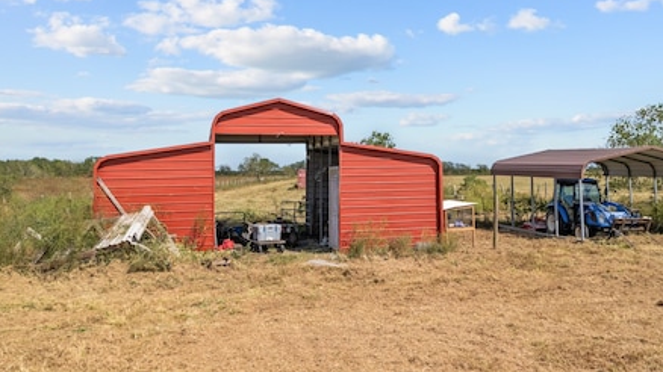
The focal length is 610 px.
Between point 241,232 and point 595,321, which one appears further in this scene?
point 241,232

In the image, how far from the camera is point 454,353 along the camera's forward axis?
23.0 feet

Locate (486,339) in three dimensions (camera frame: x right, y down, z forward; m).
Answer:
(1.95, 1.94, 7.54)

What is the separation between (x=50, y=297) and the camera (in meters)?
10.8

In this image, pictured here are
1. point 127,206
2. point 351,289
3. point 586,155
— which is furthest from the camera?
point 586,155

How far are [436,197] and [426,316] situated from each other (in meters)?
8.46

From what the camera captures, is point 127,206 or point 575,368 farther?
point 127,206

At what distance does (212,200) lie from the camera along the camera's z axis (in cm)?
1608

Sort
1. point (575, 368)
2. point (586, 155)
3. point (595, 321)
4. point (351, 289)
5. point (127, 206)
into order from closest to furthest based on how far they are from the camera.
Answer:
1. point (575, 368)
2. point (595, 321)
3. point (351, 289)
4. point (127, 206)
5. point (586, 155)

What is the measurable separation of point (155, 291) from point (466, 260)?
6946 millimetres

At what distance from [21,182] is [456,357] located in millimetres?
45583

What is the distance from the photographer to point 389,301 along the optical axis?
1000cm

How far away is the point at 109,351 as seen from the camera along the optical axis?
7422mm

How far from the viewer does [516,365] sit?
6.49 metres

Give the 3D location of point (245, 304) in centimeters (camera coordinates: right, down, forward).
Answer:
(-137, 192, 996)

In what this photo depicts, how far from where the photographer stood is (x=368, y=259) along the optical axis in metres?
14.7

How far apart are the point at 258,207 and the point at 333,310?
2101 cm

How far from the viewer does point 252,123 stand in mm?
16398

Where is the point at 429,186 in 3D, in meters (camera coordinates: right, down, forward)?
(2.76, 0.02, 17.05)

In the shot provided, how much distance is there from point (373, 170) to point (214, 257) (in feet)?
16.0

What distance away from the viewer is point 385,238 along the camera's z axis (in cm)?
1646

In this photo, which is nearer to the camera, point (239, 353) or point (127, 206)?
point (239, 353)

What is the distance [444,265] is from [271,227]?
5039mm
